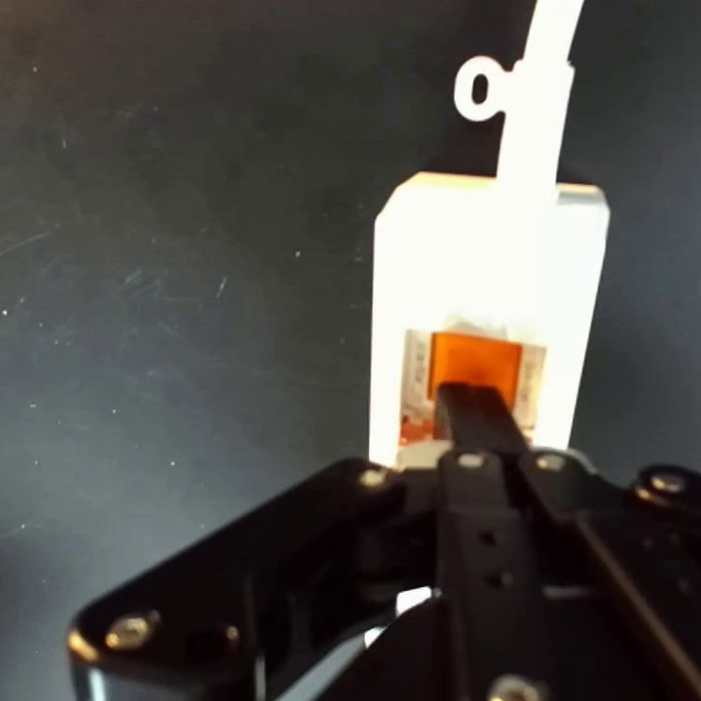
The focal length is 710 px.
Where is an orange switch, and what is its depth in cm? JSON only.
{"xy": [477, 356], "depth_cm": 17.5}
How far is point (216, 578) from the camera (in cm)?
9.5
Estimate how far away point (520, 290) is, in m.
0.169
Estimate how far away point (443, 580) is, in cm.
9.2
